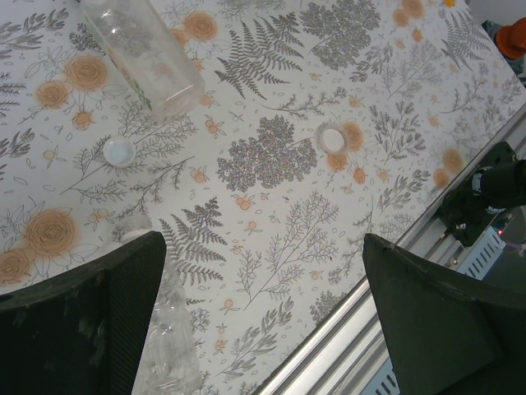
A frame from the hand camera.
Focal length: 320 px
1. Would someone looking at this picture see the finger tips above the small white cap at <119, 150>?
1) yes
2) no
2
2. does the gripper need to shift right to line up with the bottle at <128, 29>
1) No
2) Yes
1
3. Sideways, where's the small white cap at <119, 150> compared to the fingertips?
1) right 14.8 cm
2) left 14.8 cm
2
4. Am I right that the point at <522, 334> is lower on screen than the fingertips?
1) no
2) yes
2
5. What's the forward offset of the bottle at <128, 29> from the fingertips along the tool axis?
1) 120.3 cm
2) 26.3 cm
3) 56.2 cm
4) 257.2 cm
2
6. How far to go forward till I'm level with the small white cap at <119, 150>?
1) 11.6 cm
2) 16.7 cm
2
